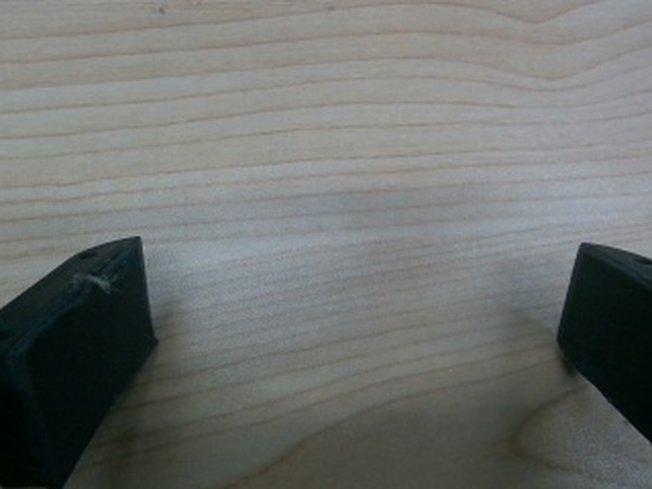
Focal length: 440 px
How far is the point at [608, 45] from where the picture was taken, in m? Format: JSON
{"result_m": 0.139}
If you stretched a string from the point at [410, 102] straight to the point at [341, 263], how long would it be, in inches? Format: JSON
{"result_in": 2.1}
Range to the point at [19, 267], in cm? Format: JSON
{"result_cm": 10.2}
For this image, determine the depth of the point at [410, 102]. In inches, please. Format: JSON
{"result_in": 5.0}
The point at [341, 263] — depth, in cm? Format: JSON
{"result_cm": 10.5}
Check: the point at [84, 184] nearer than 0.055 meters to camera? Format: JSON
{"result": false}
